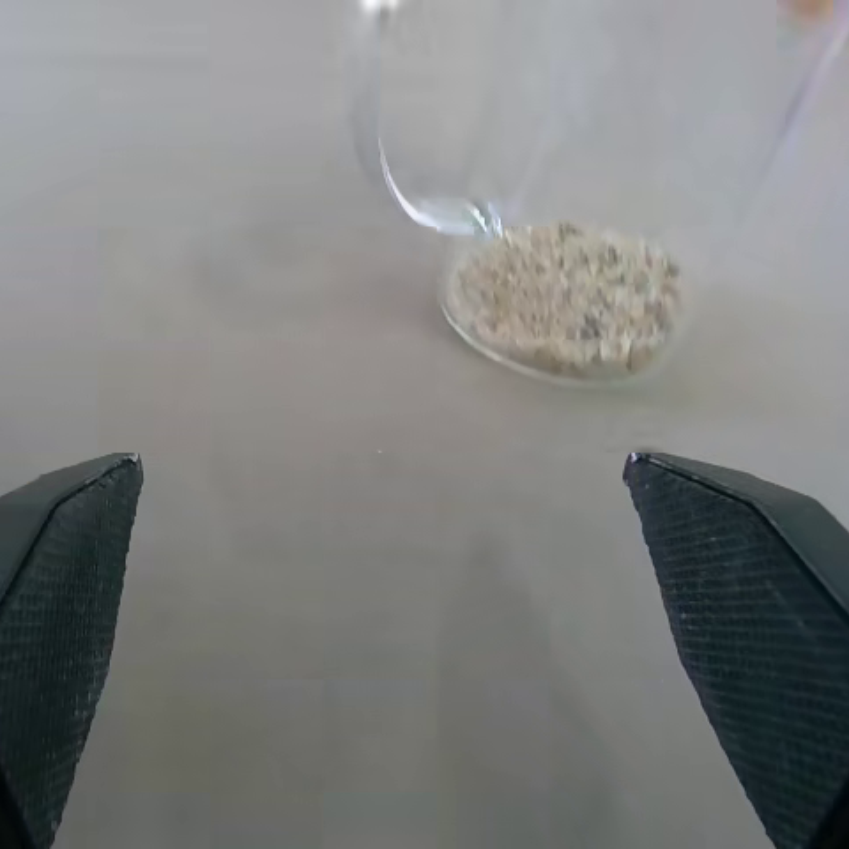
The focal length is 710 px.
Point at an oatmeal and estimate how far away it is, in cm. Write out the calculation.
Location: (565, 298)
Edges: (458, 272), (673, 324)
Span in the image = √((673 - 458)² + (324 - 272)²) = 221 px
Actual span ≈ 5.5 cm
Distance from the camera = focal length × actual span / span in the image = 710 × 5.5 / 221 = 17.7 cm
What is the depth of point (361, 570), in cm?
12.1
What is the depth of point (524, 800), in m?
0.094
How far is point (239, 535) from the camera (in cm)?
12.1
